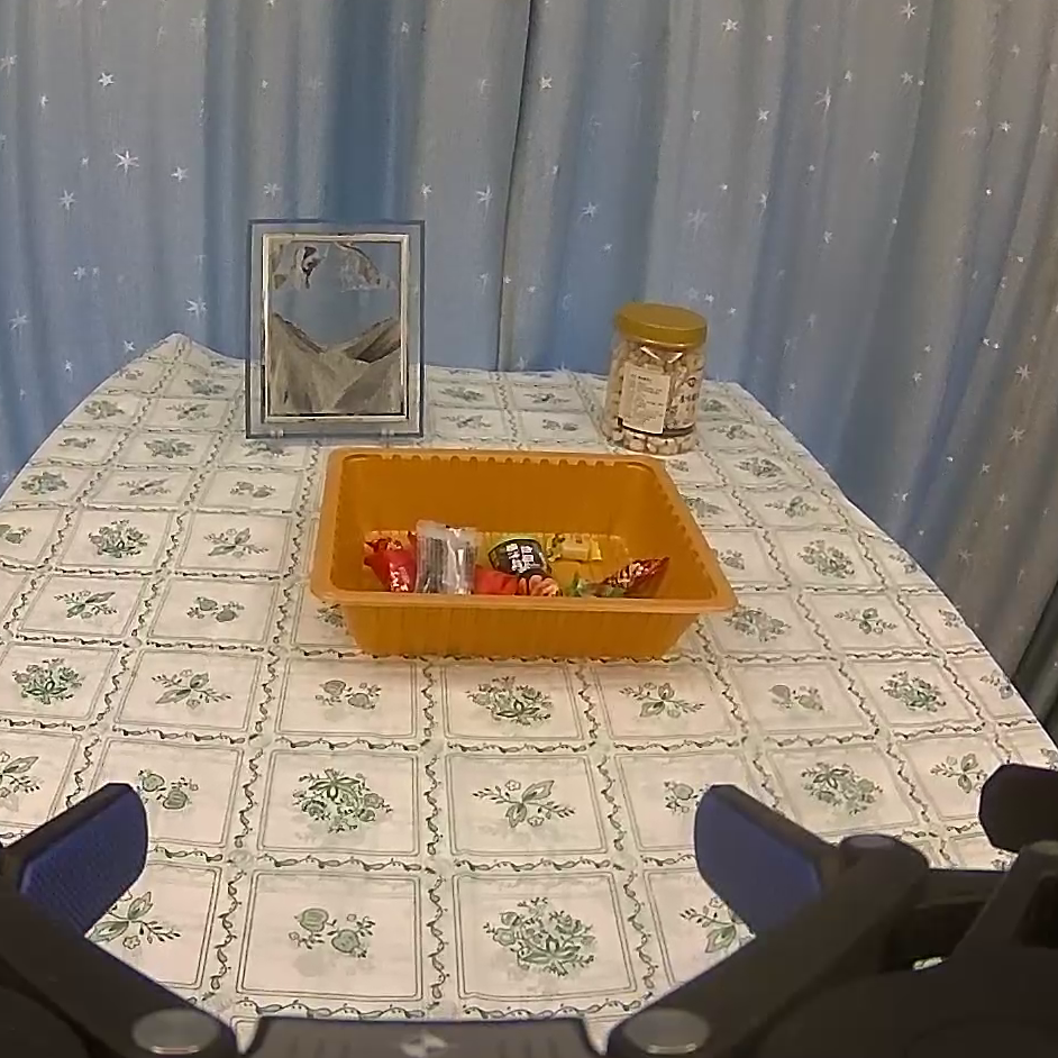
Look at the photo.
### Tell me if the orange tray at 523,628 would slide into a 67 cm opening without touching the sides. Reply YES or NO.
YES

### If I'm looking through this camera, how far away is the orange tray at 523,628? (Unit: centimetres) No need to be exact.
Its depth is about 54 cm.

